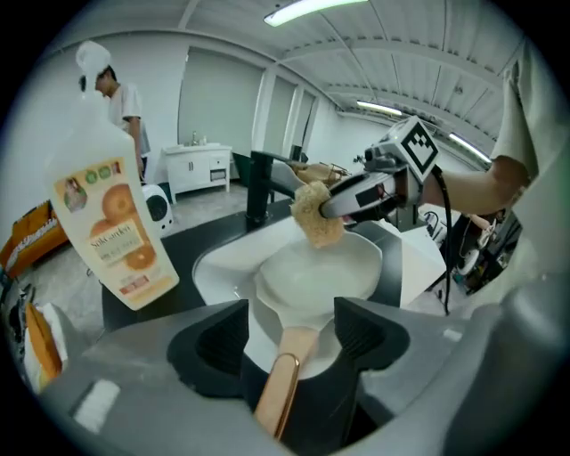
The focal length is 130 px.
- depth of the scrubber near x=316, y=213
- Approximately 0.19 metres
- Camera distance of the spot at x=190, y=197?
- Approximately 1.86 metres
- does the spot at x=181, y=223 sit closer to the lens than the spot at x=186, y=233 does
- No
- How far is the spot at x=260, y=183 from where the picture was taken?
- Approximately 0.31 metres
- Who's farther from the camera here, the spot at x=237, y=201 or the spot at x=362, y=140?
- The spot at x=362, y=140
